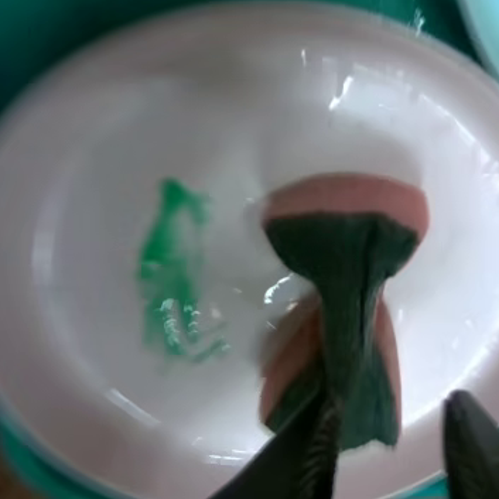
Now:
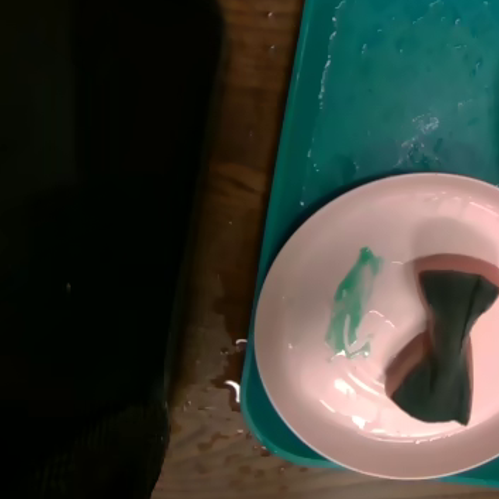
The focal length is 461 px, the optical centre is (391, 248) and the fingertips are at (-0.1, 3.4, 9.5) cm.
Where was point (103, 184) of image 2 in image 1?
out of view
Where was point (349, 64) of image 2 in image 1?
out of view
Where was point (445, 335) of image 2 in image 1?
[331, 327]
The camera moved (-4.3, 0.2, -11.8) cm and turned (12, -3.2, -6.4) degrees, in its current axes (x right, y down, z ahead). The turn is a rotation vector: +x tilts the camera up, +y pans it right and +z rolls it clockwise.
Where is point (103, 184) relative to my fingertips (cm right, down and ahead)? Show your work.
Same point in image 1: out of view, so can't triangulate
Estimated depth ≈ 24.0 cm
Right of the camera ≈ -15.2 cm
Down from the camera ≈ -3.4 cm
From the fingertips = (right, down, depth) - fingertips = (-15.2, -3.4, 24.0) - (-0.1, 3.4, 9.5) = (-15.1, -6.8, 14.5) cm
Between the fingers? no
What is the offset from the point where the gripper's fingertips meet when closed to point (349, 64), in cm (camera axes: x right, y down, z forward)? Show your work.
Same point in image 1: out of view, so can't triangulate
Estimated depth ≈ 23.9 cm
Right of the camera = (x - centre x) * depth / focal length = (349 - 391) * 23.9 / 461 = -2.2 cm
Down from the camera = (y - centre y) * depth / focal length = (64 - 248) * 23.9 / 461 = -9.5 cm
From the fingertips = (right, down, depth) - fingertips = (-2.2, -9.5, 23.9) - (-0.1, 3.4, 9.5) = (-2.1, -12.9, 14.4) cm
Between the fingers? no
